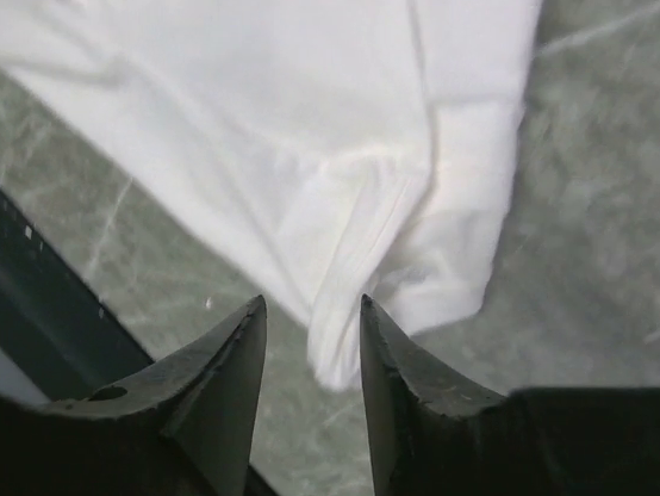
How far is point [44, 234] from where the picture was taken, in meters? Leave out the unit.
0.336

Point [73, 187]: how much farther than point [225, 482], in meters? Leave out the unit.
0.221

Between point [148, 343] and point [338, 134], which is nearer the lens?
point [338, 134]

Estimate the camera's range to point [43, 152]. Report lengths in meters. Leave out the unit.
0.313

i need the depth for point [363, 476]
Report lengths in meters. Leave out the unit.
0.328

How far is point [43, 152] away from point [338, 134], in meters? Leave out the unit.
0.210

